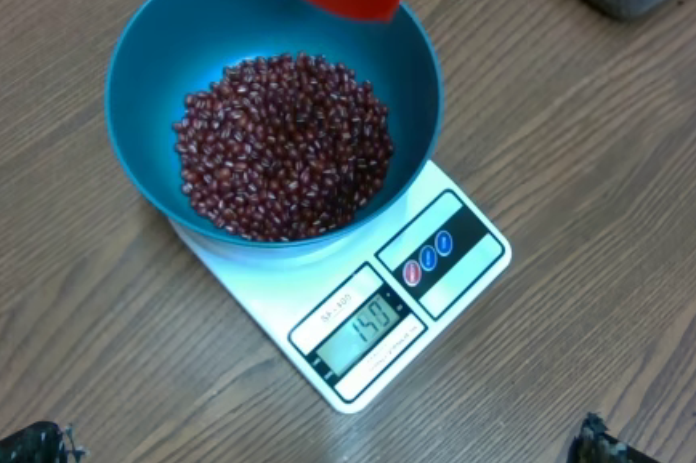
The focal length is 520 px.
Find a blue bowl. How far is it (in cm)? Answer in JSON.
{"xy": [214, 21], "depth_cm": 29.9}
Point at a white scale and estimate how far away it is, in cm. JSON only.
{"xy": [352, 298], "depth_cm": 31.2}
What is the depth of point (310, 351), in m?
0.304
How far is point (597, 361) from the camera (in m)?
0.330
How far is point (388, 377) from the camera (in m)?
0.307
